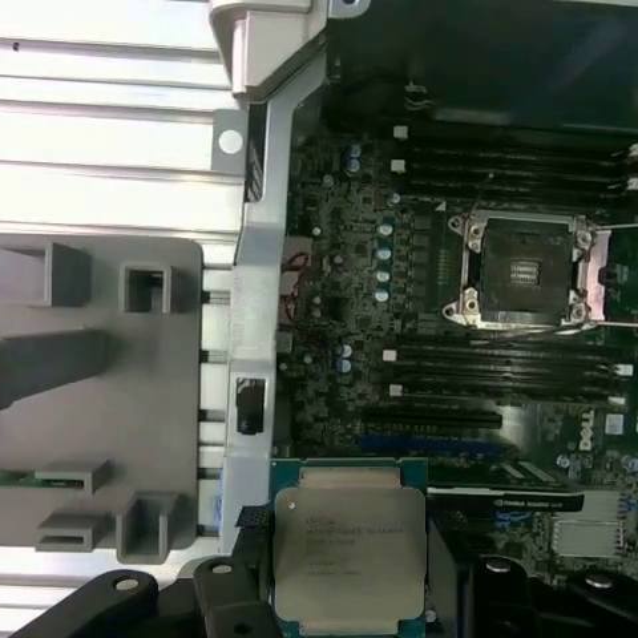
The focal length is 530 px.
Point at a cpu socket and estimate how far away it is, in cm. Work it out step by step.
Location: (524, 259)
Edges: (461, 268), (585, 275)
Size in pixels = sqrt((585 - 461)**2 + (275 - 268)**2) = 124 px
Actual size ~ 8.0 cm
Distance = focal length * actual size / size in pixels = 530 * 8.0 / 124 = 34.2 cm
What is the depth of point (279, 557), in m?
0.142
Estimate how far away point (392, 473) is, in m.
0.149
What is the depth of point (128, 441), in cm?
34.8
